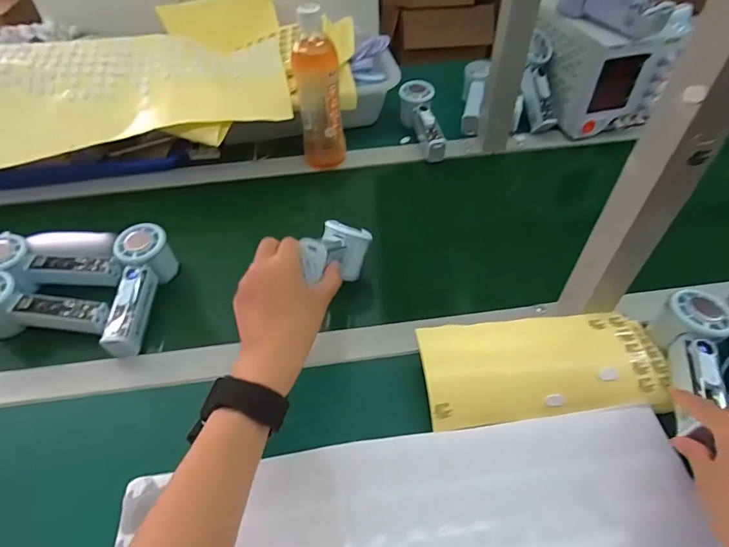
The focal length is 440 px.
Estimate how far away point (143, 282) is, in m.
0.493
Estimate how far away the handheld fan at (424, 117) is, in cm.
71.7
